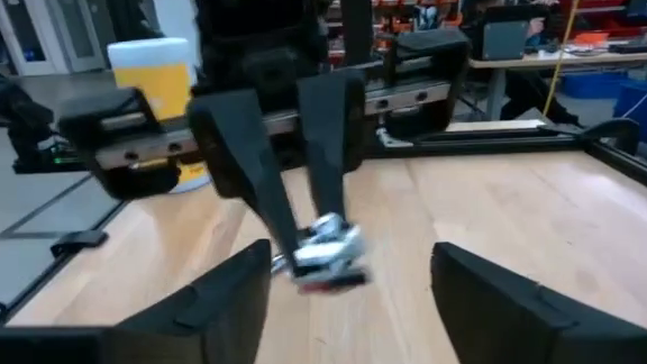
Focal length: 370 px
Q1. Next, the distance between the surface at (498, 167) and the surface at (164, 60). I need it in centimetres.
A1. They're about 51.1 cm apart.

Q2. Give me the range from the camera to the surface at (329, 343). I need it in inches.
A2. The depth is 11.2 in.

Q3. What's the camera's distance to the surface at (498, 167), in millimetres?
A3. It's about 575 mm away.

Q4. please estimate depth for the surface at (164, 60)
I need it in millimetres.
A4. Looks like 467 mm.

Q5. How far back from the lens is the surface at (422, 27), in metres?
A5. The depth is 2.037 m.

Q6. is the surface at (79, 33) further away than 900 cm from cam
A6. Nope.

